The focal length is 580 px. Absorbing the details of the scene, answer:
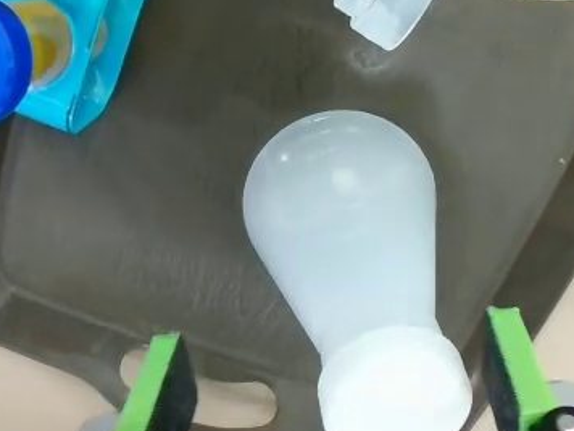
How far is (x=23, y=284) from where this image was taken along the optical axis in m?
0.281

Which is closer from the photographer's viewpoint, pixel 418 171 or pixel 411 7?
pixel 411 7

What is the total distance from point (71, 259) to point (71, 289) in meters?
0.018

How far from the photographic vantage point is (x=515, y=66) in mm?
241

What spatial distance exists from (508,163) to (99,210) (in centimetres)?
19.2

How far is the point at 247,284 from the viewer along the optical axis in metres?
0.283

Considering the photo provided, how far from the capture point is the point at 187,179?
0.259 m

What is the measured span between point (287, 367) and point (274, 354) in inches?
0.45

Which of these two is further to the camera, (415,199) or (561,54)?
(561,54)

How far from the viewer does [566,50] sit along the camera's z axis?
9.38 inches

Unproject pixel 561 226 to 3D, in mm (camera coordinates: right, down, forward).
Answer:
(132, 7, 262)

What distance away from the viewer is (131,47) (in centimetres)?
23.1

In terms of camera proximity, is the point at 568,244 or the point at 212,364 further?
the point at 212,364

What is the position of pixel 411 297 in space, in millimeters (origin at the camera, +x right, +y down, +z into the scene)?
(34, 23, 158)

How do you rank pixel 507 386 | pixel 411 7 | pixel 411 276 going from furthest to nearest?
1. pixel 411 276
2. pixel 411 7
3. pixel 507 386

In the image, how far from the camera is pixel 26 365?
1.009 feet

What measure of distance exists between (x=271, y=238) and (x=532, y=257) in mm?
142

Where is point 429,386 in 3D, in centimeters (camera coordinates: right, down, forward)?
(3.4, 4.1, 13.4)

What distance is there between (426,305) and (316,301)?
32 millimetres

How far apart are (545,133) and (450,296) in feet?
0.310

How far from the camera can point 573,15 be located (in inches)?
9.12

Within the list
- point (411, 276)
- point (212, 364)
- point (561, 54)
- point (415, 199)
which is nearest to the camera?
point (411, 276)

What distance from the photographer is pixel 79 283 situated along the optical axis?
11.06 inches
